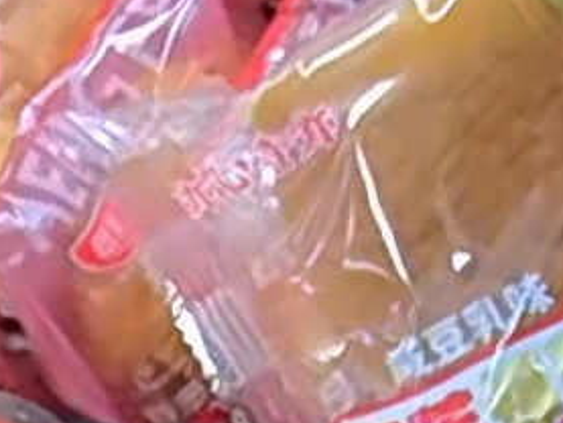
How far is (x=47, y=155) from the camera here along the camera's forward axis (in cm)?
35.1

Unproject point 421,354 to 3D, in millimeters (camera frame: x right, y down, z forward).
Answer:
(21, 22, 213)

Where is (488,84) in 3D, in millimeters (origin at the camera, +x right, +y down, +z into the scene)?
(30, -19, 207)

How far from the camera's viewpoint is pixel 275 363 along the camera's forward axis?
0.231 meters

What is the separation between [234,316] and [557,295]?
0.053 meters

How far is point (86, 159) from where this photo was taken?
0.353 meters

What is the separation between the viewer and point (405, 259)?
0.694 ft

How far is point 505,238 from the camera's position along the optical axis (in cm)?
21.1

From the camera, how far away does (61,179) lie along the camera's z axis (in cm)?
34.8

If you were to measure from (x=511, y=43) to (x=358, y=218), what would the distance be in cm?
3.4

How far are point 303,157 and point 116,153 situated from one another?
0.151 meters

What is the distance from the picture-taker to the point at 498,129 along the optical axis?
208 mm

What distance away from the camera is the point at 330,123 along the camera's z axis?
0.682 feet

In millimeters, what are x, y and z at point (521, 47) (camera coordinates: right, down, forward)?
(35, -24, 207)

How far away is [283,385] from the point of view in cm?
23.1
